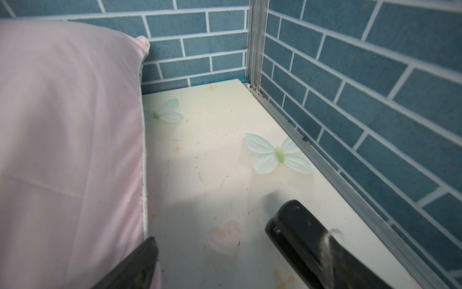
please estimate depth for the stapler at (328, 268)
3.3 inches.
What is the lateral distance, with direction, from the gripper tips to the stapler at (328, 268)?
1.9 inches to the right.
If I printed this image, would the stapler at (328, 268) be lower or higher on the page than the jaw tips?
Lower.
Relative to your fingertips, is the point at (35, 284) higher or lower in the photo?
Lower.
